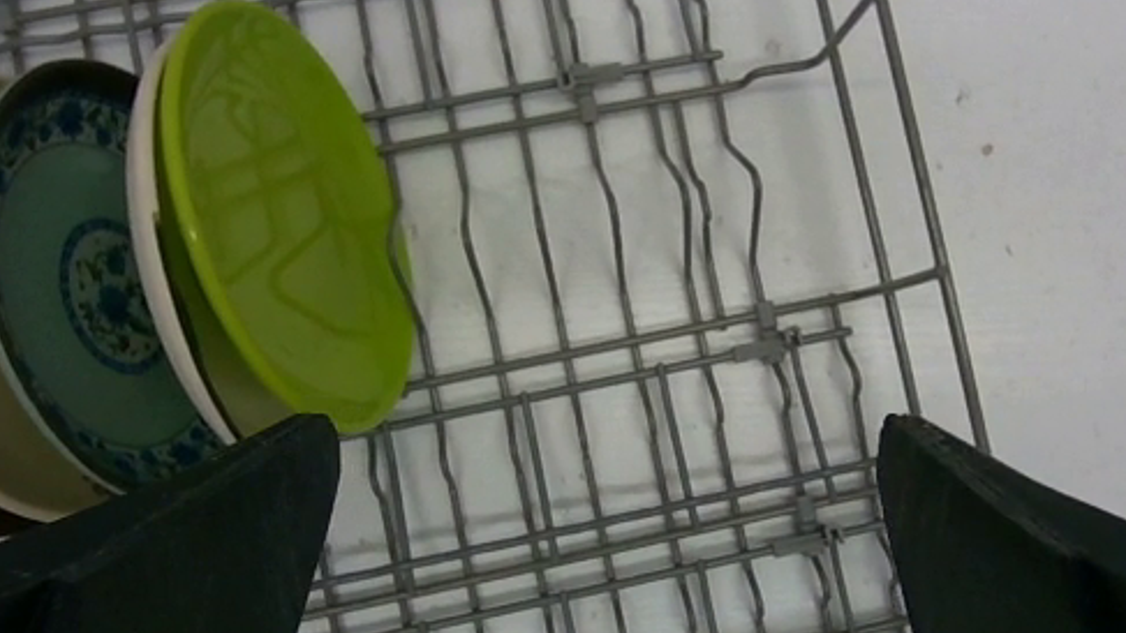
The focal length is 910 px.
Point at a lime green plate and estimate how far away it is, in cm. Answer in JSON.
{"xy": [276, 227], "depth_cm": 29.2}
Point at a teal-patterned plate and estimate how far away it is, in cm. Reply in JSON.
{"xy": [68, 287], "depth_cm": 28.3}
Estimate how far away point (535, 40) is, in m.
0.39
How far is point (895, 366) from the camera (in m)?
0.40
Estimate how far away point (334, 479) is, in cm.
14.9
